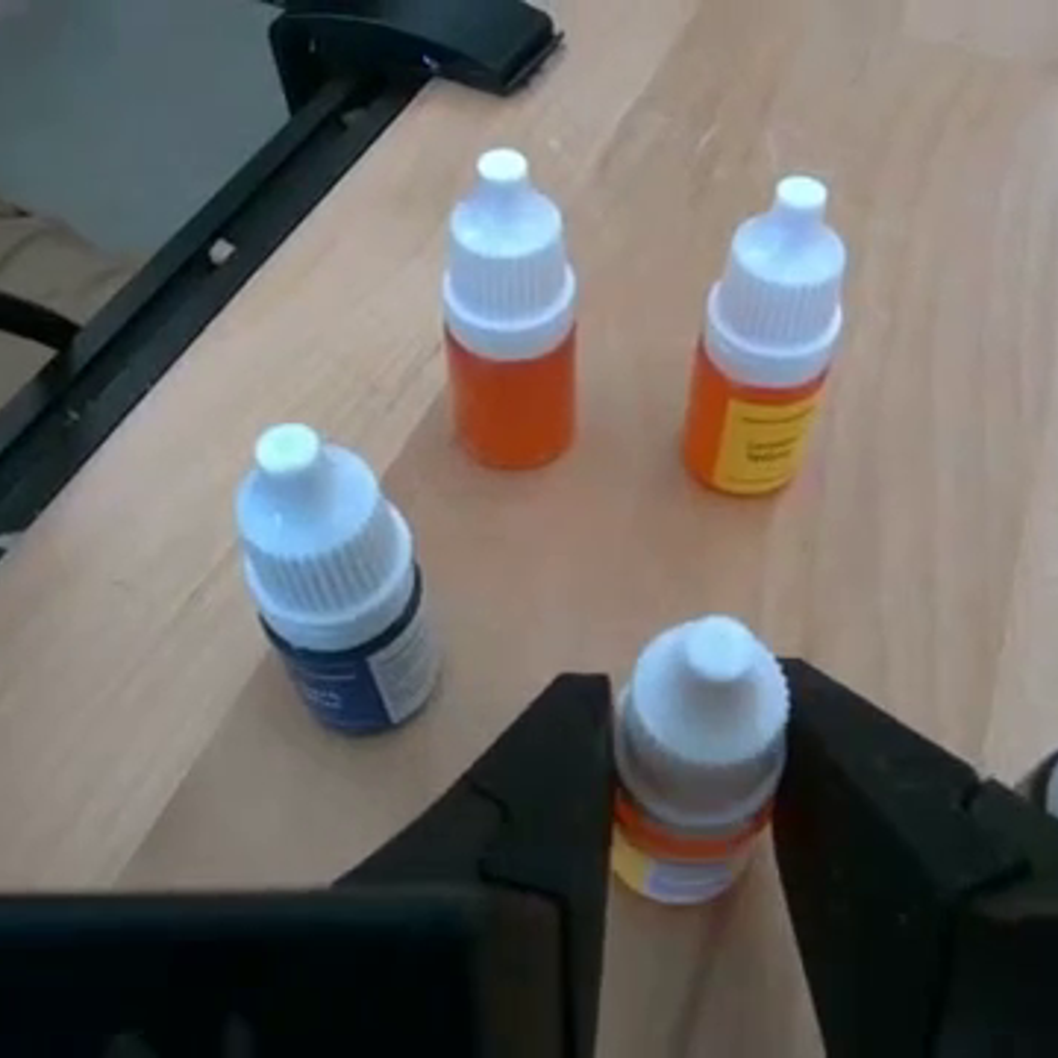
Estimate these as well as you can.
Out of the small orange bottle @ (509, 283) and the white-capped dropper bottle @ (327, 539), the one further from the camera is the small orange bottle.
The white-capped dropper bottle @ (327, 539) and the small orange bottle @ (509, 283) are 0.04 meters apart.
